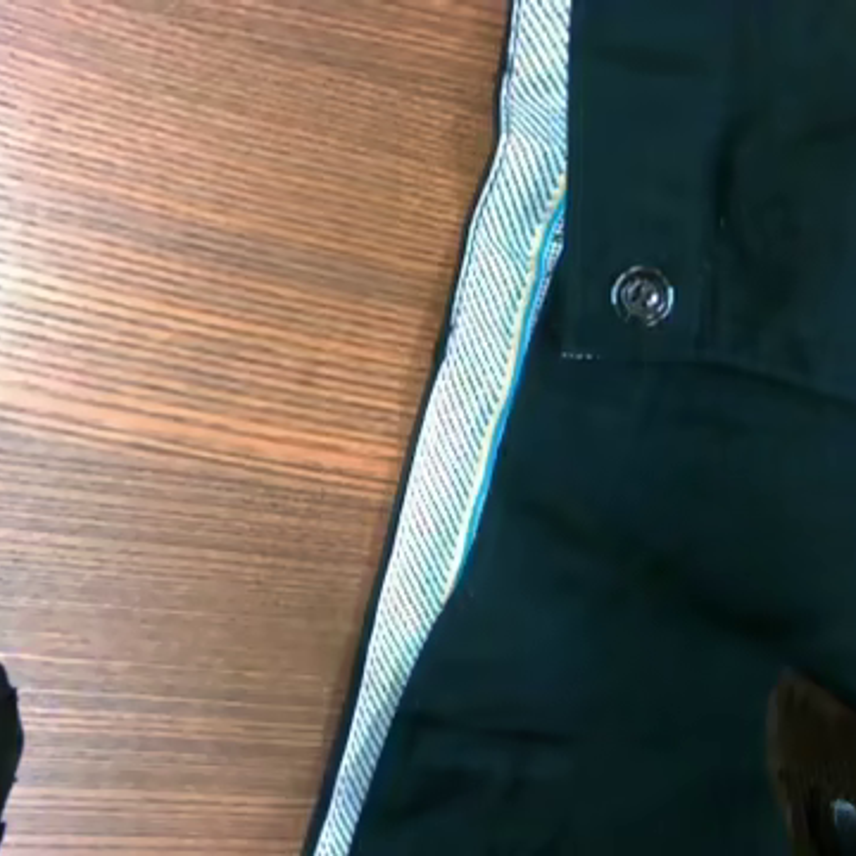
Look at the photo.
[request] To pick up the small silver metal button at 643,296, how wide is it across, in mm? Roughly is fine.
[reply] approx. 17 millimeters
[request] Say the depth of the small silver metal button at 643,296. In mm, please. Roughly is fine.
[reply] approx. 197 millimeters
